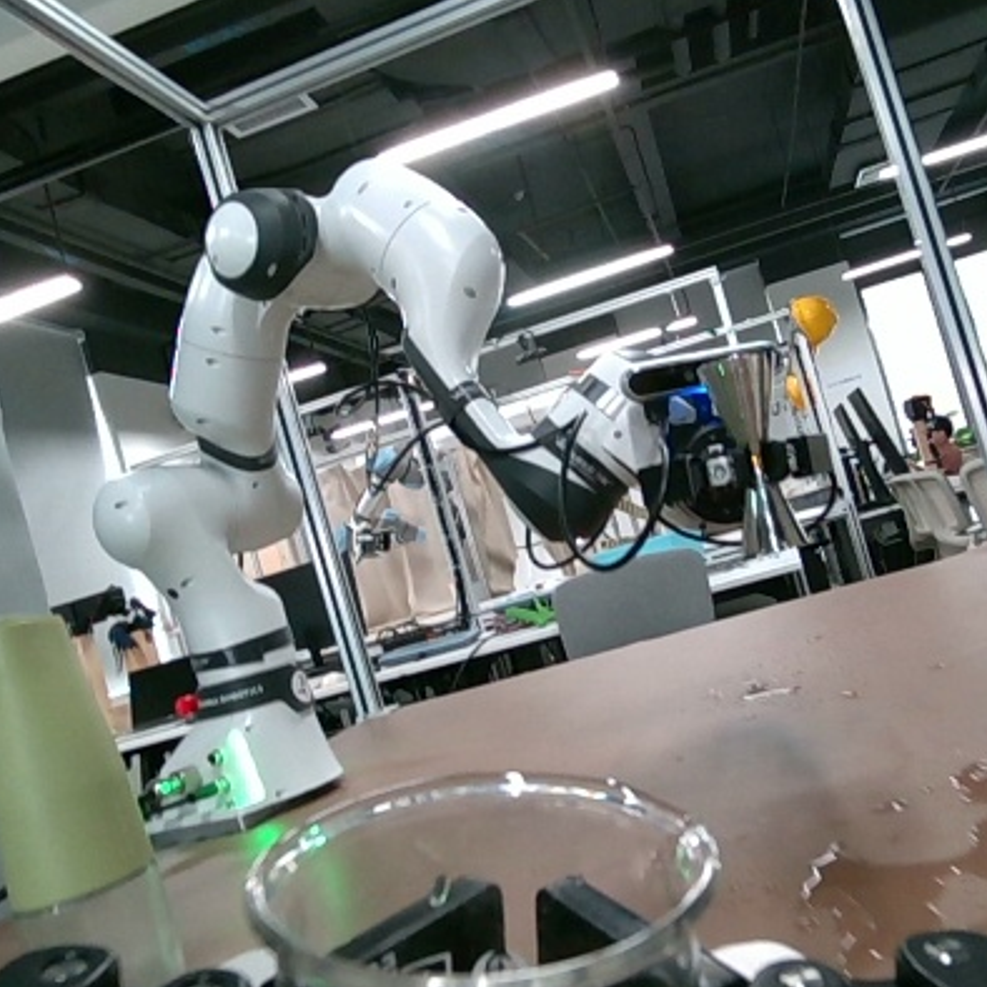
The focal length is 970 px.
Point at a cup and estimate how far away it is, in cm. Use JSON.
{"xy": [482, 935], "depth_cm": 13.4}
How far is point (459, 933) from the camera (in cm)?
13.0
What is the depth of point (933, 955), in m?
0.103
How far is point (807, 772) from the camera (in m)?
0.652
